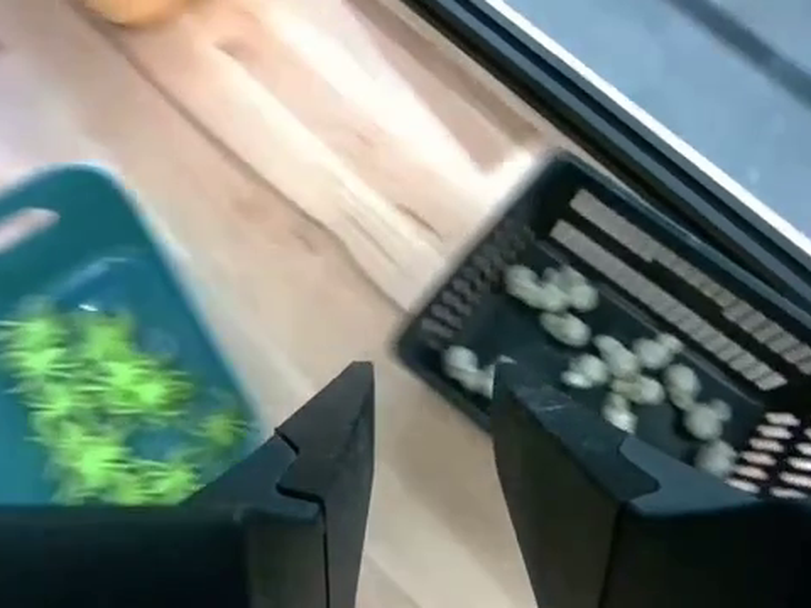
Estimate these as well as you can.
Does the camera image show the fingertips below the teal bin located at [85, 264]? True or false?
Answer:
True.
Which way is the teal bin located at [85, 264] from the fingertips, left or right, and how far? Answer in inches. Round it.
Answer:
6 inches left, more or less.
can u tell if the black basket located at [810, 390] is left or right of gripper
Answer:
Right.
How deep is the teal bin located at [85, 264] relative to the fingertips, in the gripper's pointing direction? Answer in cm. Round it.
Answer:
Approx. 15 centimetres.
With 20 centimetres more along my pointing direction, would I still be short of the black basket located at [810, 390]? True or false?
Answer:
false
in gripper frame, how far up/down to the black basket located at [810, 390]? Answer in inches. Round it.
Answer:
You'd move 2 inches down.
